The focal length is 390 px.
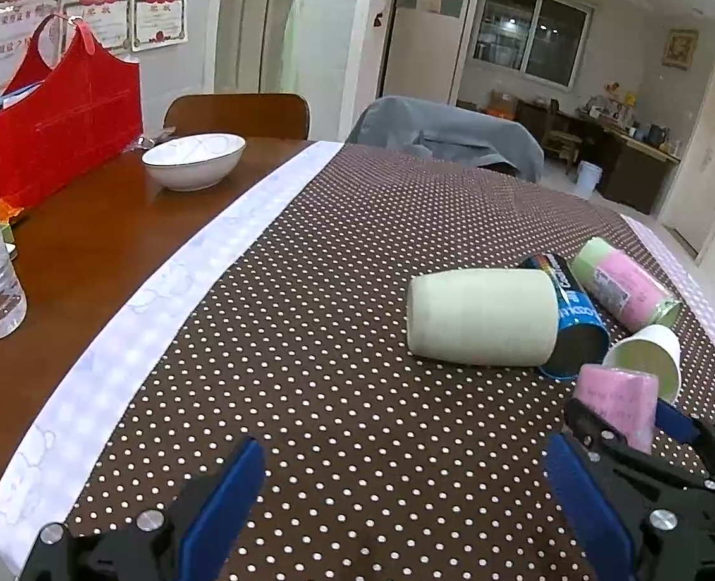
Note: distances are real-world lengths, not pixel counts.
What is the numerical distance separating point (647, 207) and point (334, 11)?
3.606 metres

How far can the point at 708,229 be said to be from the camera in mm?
2592

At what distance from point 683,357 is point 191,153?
784mm

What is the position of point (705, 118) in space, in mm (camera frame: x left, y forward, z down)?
(-3359, 2433, -1908)

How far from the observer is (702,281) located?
2.247 m

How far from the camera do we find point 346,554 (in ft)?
0.566

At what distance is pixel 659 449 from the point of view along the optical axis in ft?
0.758

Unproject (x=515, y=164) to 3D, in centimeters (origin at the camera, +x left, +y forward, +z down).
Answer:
(-40.5, 93.2, -34.2)

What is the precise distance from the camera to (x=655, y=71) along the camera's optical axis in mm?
3230

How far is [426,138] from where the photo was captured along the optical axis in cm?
95.7

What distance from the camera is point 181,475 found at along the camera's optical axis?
0.663 feet

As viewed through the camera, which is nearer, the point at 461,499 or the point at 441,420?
the point at 461,499

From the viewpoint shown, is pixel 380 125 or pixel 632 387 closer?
pixel 632 387

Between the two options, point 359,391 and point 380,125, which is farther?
point 380,125

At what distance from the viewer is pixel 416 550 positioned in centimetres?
17.5

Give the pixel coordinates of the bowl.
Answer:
(194, 159)

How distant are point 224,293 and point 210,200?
0.753ft

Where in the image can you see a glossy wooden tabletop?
(54, 291)

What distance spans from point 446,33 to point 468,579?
405.4 cm
